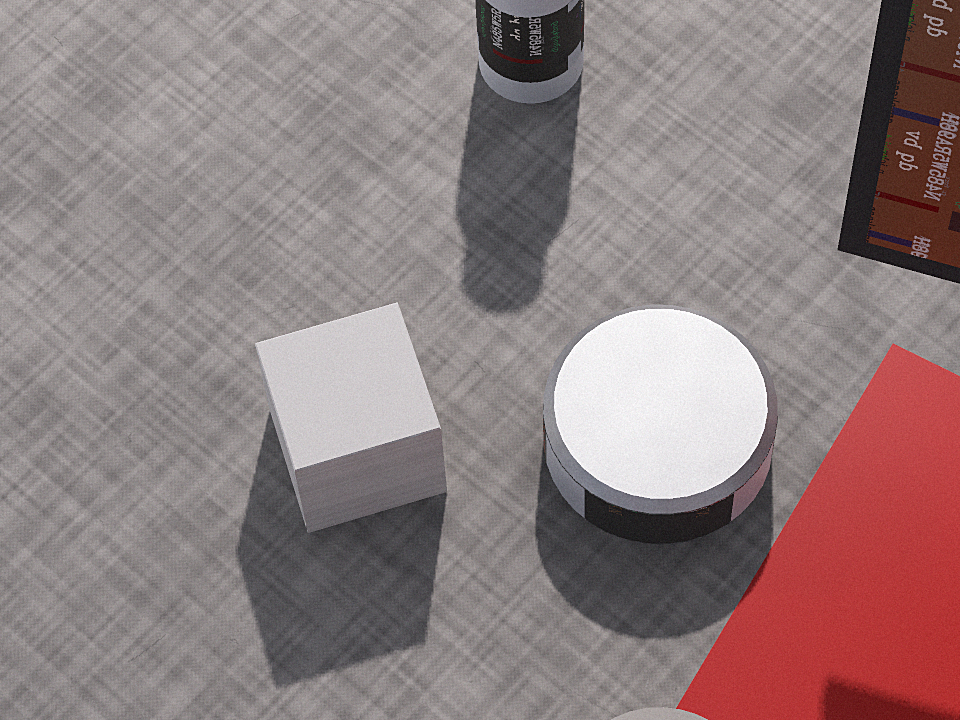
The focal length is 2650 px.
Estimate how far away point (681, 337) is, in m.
0.969
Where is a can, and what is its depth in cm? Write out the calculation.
Pixel: (659, 424)
Endpoints: (660, 305), (660, 543)
Size in the image = 543 - 305 = 238 px
Actual size: about 8.8 cm
Depth = focal length * actual size / size in the image = 2650 * 8.8 / 238 = 98.0 cm
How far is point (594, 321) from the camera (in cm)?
97.7
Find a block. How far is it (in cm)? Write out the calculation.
Pixel: (353, 417)
Endpoints: (326, 323), (382, 510)
Size in the image = sqrt((382 - 326)^2 + (510 - 323)^2) = 195 px
Actual size: about 7.3 cm
Depth = focal length * actual size / size in the image = 2650 * 7.3 / 195 = 99.2 cm
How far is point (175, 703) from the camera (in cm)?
94.6
